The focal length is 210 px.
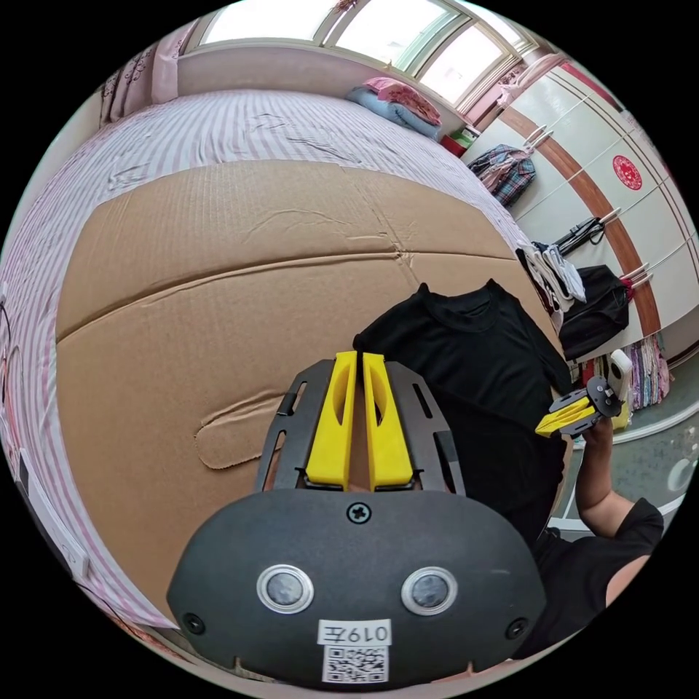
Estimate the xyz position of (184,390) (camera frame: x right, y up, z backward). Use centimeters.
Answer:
(-16.6, -3.6, -16.1)

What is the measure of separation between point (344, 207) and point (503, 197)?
238.7 centimetres

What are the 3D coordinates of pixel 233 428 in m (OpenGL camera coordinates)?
(-0.115, -0.071, -0.171)

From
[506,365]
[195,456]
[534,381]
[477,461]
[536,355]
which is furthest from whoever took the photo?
[536,355]

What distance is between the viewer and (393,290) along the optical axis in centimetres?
30.1

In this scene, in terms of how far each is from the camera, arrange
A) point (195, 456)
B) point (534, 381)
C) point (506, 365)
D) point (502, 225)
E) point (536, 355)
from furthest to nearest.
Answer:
point (502, 225), point (536, 355), point (534, 381), point (506, 365), point (195, 456)

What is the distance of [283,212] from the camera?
0.868 feet

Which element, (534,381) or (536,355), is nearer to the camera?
(534,381)

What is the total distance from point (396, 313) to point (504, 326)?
1.058 ft

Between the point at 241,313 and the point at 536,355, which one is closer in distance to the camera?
the point at 241,313

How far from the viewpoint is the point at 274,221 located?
254 millimetres

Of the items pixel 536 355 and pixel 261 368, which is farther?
pixel 536 355

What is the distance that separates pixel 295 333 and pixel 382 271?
6.80 inches

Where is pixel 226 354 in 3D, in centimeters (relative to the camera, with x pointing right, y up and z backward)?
(-12.9, 0.0, -18.8)

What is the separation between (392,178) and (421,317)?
454 millimetres

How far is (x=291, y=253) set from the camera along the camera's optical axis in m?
0.250

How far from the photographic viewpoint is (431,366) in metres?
0.273

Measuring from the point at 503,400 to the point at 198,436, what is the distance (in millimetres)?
461

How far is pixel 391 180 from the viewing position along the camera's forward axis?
43.3 centimetres

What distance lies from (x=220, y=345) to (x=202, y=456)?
114mm

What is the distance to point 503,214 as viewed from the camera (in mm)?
1012

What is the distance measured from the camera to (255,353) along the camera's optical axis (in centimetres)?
20.1

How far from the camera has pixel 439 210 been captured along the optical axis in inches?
18.89
